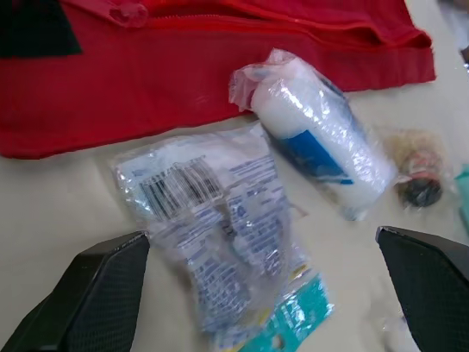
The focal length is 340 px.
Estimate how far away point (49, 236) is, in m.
0.086
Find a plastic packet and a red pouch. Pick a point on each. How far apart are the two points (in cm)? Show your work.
Plastic packet: at (304, 111), depth ~ 14.5 cm
Red pouch: at (157, 62), depth ~ 11.9 cm
Offset in the image plane ~ 5.8 cm
Depth offset = 14.5 - 11.9 = 2.6 cm
Total distance = sqrt(offset in the image plane**2 + depth offset**2) = sqrt(5.8**2 + 2.6**2) = 6.4 cm
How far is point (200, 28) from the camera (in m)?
0.134
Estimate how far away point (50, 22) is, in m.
0.096
